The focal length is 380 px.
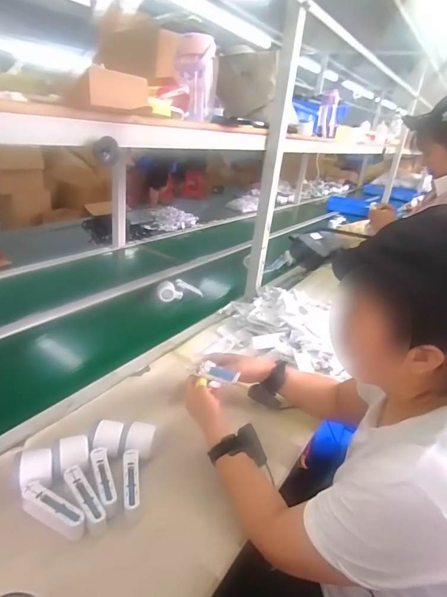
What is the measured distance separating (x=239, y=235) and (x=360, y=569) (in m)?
1.900

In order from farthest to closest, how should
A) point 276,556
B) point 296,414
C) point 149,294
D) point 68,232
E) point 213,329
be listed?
point 68,232 > point 149,294 > point 213,329 > point 296,414 > point 276,556

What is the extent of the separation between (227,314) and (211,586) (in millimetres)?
726

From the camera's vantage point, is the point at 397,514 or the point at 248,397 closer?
the point at 397,514

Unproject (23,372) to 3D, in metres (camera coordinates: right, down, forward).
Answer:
(-0.564, 0.208, 1.078)

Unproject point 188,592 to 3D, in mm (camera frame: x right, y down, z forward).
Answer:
(-45, 384, 499)

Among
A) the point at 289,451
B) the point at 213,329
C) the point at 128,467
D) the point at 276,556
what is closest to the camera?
the point at 276,556

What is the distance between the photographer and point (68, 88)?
57.1 cm

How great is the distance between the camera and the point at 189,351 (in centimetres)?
97.0

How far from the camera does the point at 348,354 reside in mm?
533

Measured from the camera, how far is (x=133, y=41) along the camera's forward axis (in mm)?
1036

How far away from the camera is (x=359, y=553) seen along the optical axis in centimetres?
43.3

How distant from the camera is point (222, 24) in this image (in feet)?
3.478

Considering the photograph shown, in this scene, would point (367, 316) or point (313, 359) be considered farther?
point (313, 359)

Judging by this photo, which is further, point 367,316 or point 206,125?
point 206,125

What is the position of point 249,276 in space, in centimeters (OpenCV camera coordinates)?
(8.7, -7.3, 128.2)

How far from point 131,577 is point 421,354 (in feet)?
1.548

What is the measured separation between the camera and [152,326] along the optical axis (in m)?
1.373

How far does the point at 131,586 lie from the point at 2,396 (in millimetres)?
699

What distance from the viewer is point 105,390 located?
2.627ft

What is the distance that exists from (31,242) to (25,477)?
125.7cm

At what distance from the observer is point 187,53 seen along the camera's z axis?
82.2 cm

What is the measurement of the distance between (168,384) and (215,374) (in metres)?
0.178
